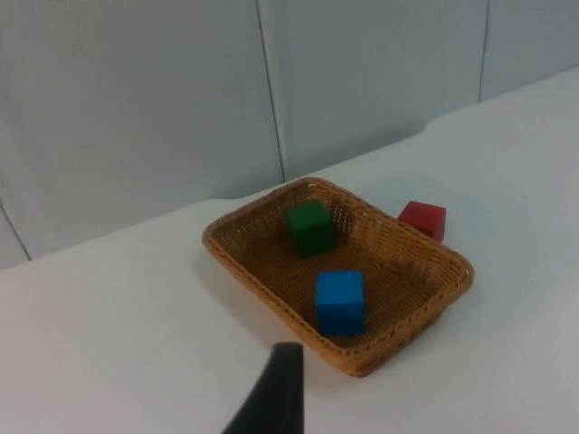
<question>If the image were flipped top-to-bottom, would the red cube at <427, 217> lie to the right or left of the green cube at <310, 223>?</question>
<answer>right</answer>
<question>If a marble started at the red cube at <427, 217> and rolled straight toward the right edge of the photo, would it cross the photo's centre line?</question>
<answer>no</answer>
